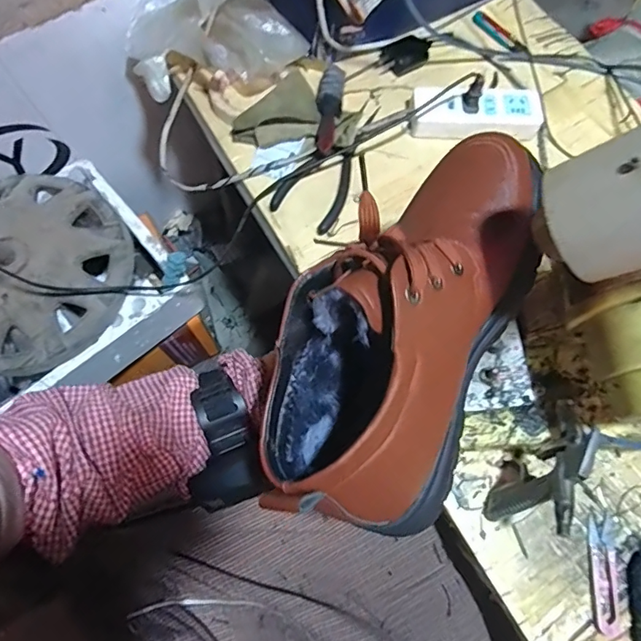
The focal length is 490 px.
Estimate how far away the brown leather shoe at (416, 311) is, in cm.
32.6
